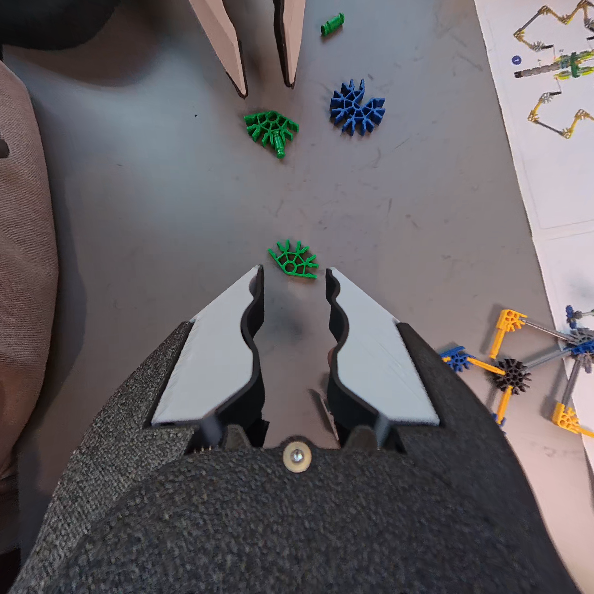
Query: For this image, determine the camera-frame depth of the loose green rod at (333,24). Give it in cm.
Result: Approximately 17.6 cm
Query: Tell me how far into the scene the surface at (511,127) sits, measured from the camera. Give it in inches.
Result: Approximately 7.0 in
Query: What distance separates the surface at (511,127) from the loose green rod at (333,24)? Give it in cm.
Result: Approximately 14.6 cm
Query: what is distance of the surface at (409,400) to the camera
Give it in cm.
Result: Approximately 6.7 cm
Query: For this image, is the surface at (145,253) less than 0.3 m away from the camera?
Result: Yep
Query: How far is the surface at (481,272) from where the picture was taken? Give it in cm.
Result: Approximately 17.2 cm
